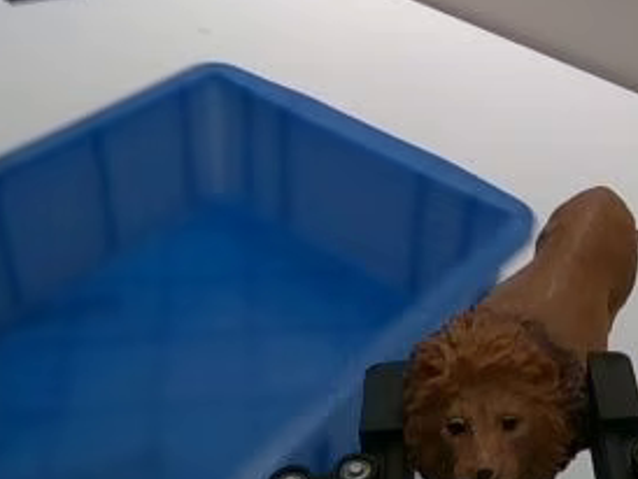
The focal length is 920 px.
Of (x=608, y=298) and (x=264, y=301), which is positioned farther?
(x=264, y=301)

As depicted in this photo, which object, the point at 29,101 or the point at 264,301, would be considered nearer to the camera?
the point at 264,301

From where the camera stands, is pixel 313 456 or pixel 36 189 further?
pixel 36 189

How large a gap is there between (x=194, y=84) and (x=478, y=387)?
29.2 cm

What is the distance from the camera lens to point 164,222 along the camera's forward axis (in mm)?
444

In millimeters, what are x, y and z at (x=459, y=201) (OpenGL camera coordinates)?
(57, 15, -365)

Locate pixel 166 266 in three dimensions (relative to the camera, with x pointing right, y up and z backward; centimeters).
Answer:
(-6.6, -1.1, -42.6)

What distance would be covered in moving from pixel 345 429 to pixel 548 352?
146 mm

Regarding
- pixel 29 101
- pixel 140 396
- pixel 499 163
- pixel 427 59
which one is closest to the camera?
pixel 140 396

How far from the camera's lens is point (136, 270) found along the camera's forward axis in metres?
0.423

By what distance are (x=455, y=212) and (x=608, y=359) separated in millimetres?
211

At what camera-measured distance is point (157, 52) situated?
0.584 meters

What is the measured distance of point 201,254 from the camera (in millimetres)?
432

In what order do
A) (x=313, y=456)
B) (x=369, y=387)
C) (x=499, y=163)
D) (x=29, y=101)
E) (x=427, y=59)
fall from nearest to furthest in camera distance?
(x=369, y=387) < (x=313, y=456) < (x=499, y=163) < (x=29, y=101) < (x=427, y=59)

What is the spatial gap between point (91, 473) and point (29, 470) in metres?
0.021

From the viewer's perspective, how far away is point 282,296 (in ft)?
1.356

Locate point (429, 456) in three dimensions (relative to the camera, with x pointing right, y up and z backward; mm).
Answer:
(19, -37, -158)

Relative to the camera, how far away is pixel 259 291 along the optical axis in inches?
16.37

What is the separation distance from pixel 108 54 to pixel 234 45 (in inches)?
2.98

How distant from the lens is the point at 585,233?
7.34 inches

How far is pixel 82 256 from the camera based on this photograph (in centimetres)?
41.5

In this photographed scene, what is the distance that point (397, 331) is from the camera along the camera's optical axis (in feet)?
0.993

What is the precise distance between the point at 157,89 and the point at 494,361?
287 mm
